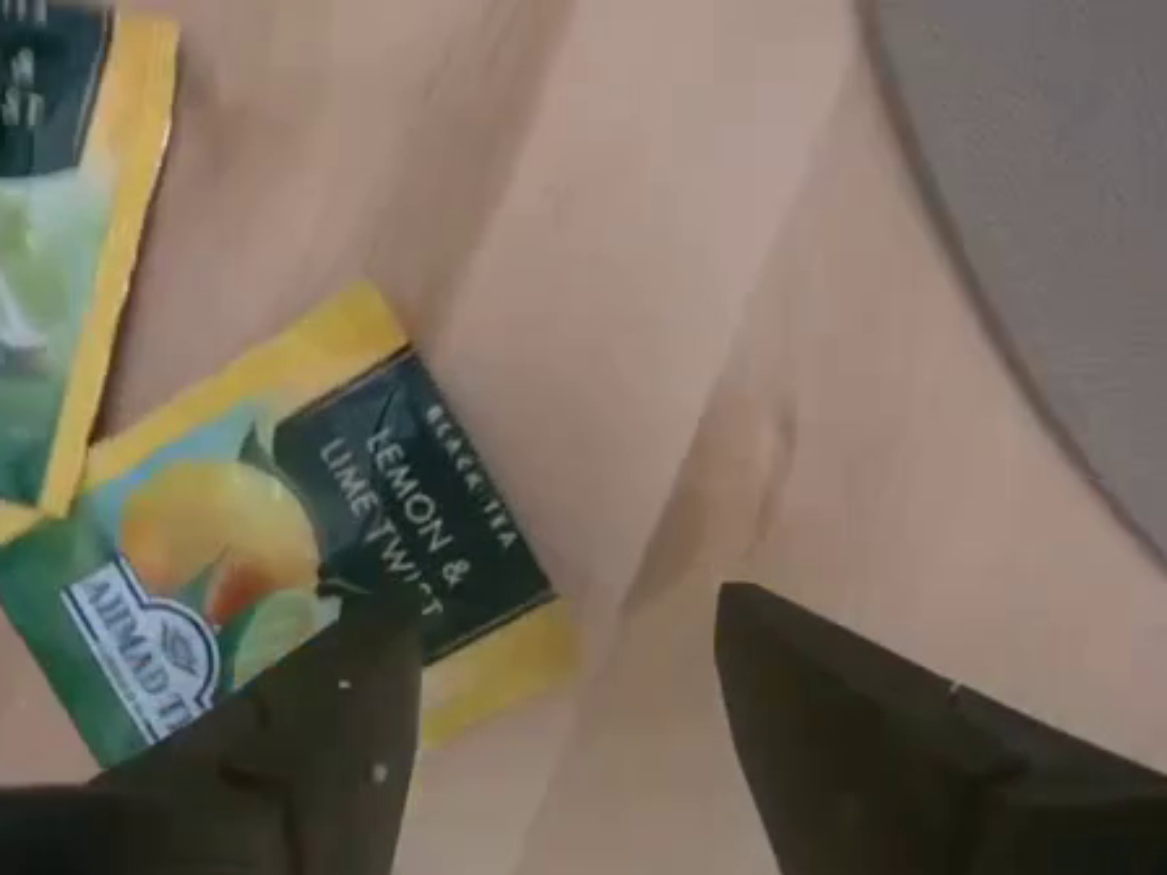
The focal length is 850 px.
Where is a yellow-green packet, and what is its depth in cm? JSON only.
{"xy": [293, 498], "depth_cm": 12.8}
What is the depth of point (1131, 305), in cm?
12.6
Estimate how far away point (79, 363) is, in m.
0.129
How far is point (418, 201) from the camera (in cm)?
13.0
